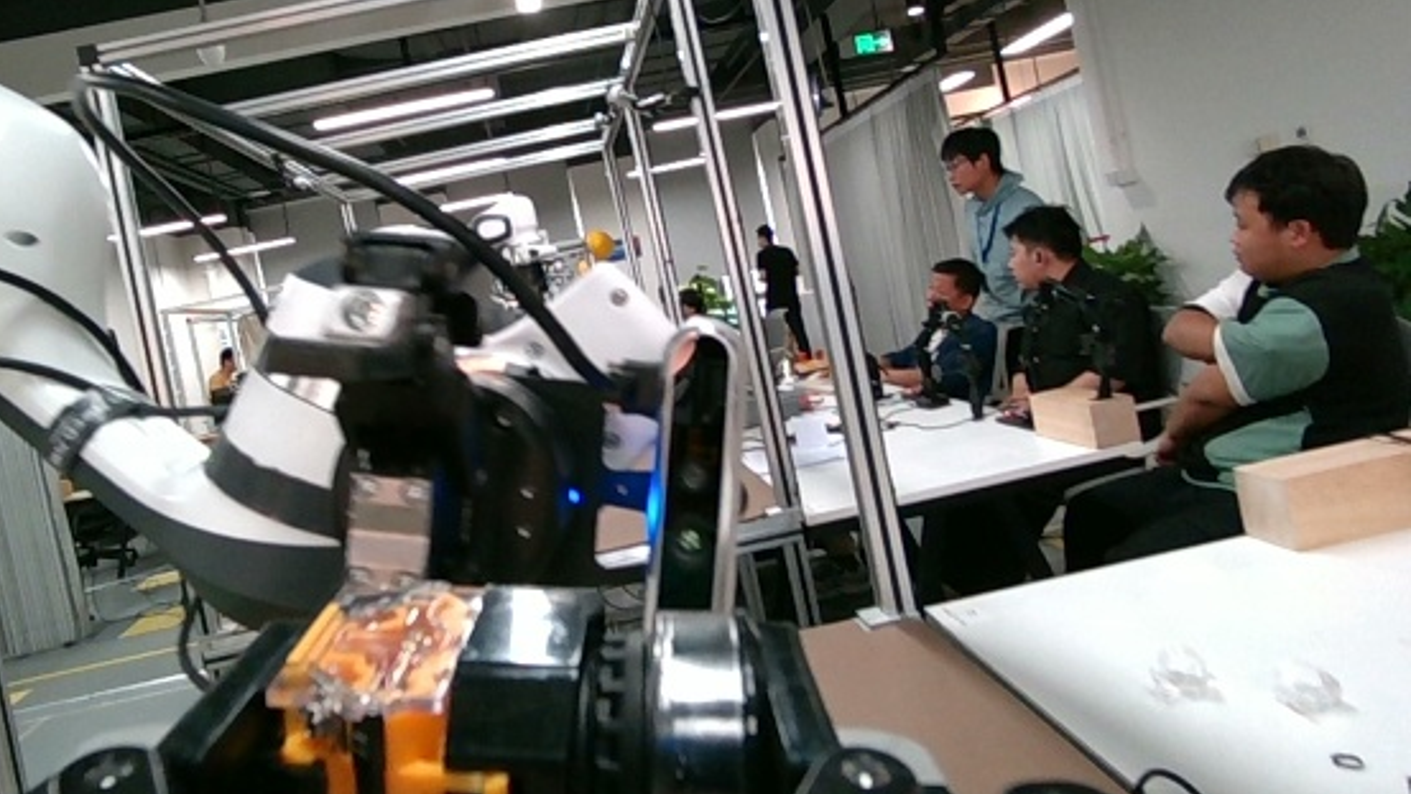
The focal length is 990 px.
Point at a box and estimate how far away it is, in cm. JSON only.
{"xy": [1340, 494], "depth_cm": 120.7}
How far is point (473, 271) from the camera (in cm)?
33.3
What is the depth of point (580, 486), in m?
0.32
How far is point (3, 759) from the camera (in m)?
1.22
